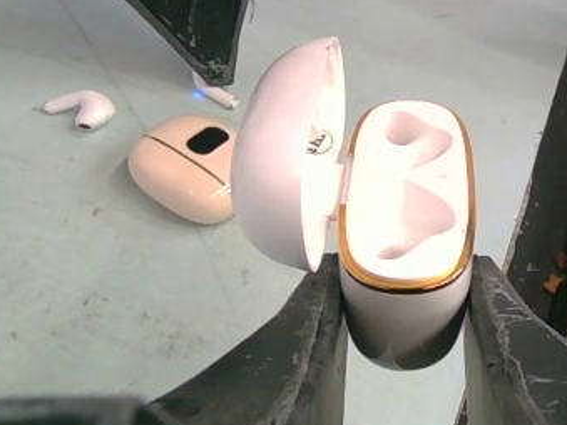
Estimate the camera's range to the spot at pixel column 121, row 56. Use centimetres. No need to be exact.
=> 38
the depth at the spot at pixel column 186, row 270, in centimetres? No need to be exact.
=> 30
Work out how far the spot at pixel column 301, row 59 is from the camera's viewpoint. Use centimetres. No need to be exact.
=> 13
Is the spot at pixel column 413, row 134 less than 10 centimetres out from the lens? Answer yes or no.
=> no
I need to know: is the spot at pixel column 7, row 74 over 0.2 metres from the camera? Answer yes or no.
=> yes
